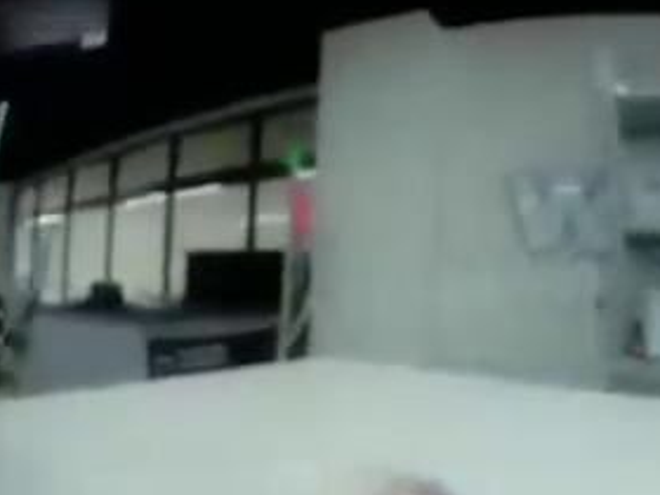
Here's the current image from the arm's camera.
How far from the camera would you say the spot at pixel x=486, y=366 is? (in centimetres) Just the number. 281.4
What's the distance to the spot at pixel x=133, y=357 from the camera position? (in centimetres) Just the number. 212.5
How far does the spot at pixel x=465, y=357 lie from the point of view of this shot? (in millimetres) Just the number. 2882
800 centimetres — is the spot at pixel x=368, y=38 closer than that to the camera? yes
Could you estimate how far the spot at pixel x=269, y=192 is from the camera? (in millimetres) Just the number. 4159
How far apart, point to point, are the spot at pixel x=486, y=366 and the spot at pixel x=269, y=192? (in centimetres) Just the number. 227.8
